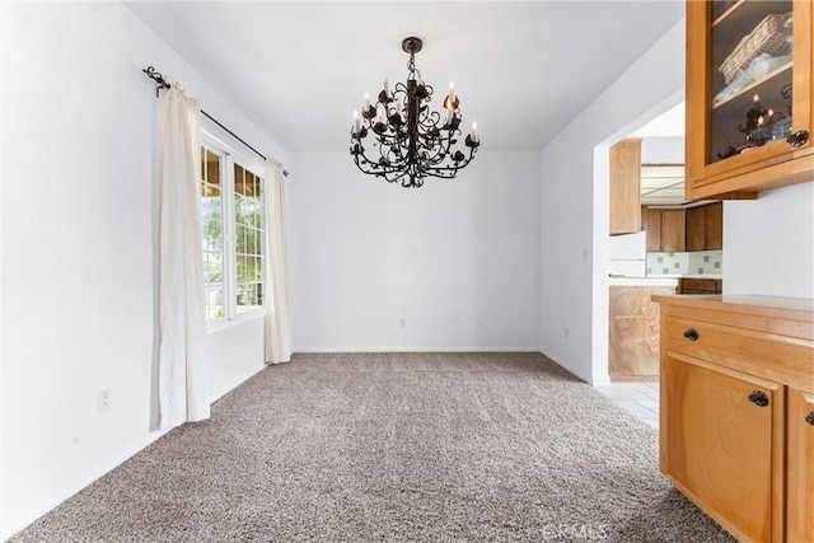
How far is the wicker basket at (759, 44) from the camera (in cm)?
148.5
